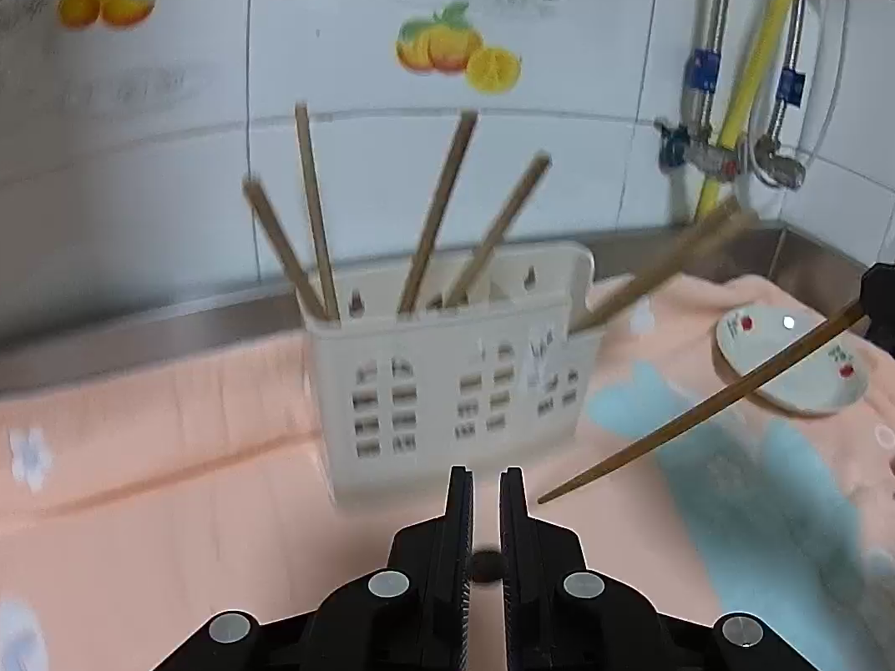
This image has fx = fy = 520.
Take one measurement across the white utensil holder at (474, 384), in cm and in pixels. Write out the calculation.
True size ≈ 14.2 cm
Edges: (443, 253), (475, 467)
Apparent size = √((475 - 443)² + (467 - 253)²) = 216 px
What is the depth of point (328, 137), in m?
0.311
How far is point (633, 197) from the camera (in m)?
0.476
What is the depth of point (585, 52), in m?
0.363
